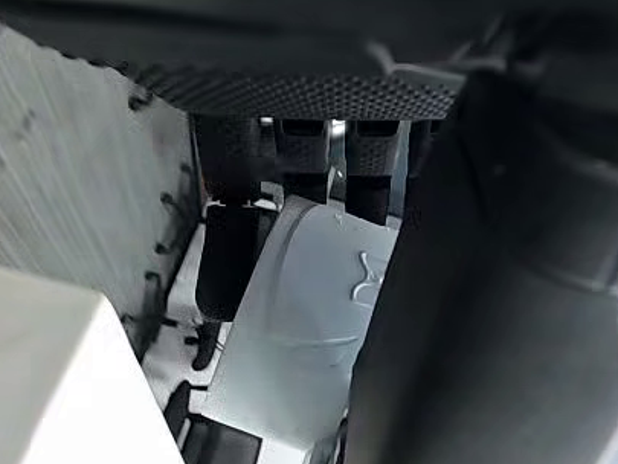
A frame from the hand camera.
measured distance the cup @ 295,339 to the spot at pixel 380,458: 49 mm
measured depth of the cup @ 295,339: 110 mm
measured distance the spot at pixel 244,370 to the spot at pixel 316,440: 24 mm
distance between the spot at pixel 171,90 and the spot at pixel 527,351: 73 mm
nearer the camera, the spot at pixel 244,370 or the spot at pixel 460,138: the spot at pixel 460,138
deeper object, the spot at pixel 527,351 vs the spot at pixel 322,161: the spot at pixel 322,161
